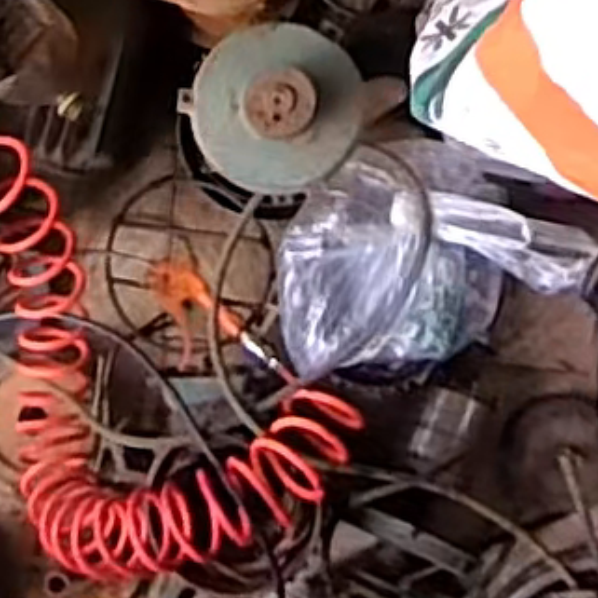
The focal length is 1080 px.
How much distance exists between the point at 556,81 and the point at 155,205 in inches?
26.85

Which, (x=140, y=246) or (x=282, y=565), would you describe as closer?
(x=282, y=565)

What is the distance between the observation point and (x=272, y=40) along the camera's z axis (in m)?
0.884

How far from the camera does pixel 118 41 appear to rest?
1.046 metres

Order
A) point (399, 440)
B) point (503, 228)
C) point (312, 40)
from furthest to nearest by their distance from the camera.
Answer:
point (399, 440), point (503, 228), point (312, 40)

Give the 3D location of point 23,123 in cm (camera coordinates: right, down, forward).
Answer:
(-27.1, -17.1, 103.1)

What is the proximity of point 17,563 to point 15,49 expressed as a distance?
567 mm

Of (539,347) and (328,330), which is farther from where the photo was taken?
(539,347)

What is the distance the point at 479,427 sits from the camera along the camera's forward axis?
1196 mm

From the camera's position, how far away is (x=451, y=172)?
1.037 m

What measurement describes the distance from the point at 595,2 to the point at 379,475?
1.973 ft

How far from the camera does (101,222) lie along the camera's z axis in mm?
1215

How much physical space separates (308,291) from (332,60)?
239 mm

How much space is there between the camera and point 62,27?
91.2 cm

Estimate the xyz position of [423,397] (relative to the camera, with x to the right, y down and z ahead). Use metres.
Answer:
(0.129, 0.101, 1.171)

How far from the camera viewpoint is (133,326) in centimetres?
122.3

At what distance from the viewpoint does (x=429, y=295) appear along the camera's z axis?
1.026 m

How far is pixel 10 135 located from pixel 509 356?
1.961 feet

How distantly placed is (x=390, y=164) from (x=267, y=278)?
0.187m

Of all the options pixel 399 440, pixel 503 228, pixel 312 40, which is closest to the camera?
pixel 312 40

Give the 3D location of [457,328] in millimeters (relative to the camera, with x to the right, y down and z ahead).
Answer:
(146, 26, 1039)

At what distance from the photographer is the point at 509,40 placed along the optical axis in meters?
0.639
